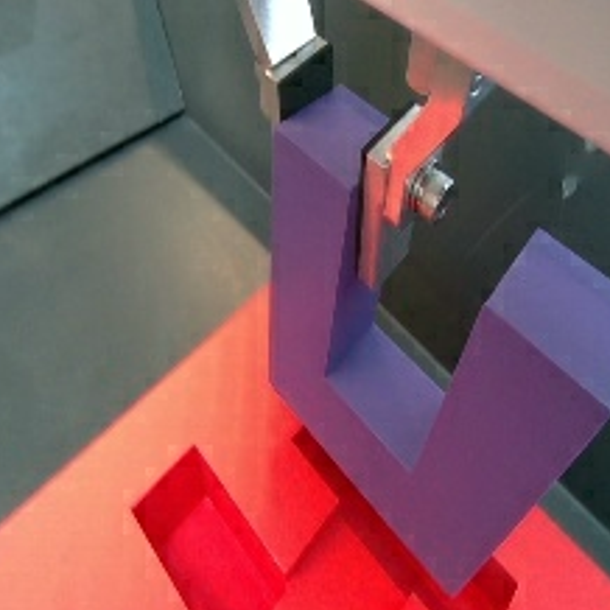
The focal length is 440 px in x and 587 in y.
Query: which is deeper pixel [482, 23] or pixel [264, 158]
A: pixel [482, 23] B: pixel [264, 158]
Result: B: pixel [264, 158]
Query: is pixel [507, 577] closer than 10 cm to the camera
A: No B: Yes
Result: A: No
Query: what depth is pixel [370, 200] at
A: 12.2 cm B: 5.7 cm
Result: A: 12.2 cm
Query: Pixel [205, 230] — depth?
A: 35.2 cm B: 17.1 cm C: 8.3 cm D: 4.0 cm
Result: A: 35.2 cm
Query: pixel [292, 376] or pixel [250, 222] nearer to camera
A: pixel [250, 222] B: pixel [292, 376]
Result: B: pixel [292, 376]
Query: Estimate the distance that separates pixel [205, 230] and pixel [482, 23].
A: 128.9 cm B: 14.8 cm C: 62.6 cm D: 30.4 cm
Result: D: 30.4 cm
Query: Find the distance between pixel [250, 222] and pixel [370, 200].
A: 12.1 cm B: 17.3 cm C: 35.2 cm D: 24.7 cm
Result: D: 24.7 cm
